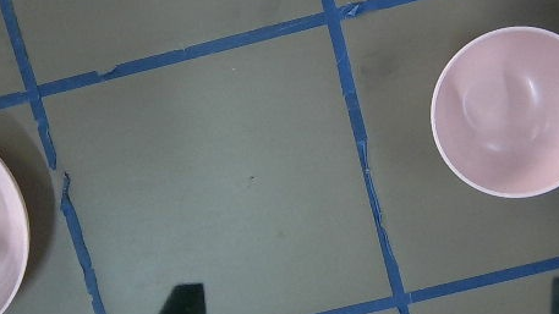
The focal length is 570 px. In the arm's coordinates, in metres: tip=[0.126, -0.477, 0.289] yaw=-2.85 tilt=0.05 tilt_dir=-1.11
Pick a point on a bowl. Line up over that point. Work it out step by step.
Bowl: at (519, 97)
Where the gripper would land: (354, 143)
Gap right in the picture ≈ 0.126 m
Gap up in the picture ≈ 0.035 m
Picture right, in the arm's axes = (cos(yaw), sin(yaw)) = (cos(-2.85), sin(-2.85)) = (-0.958, -0.287)
Picture up, in the arm's axes = (-sin(yaw), cos(yaw)) = (0.287, -0.958)
Move = gap right × picture right + gap up × picture up = 0.126 × (-0.958, -0.287) + 0.035 × (0.287, -0.958) = (-0.111, -0.070) m
New position = tip + move = (0.126, -0.477) + (-0.111, -0.070) = (0.015, -0.547) m
Distance to move = √((-0.111)² + (-0.070)²) = 0.131 m
Lined up before moving (within 0.02 m)? 0.131 ≥ 0.02, so no
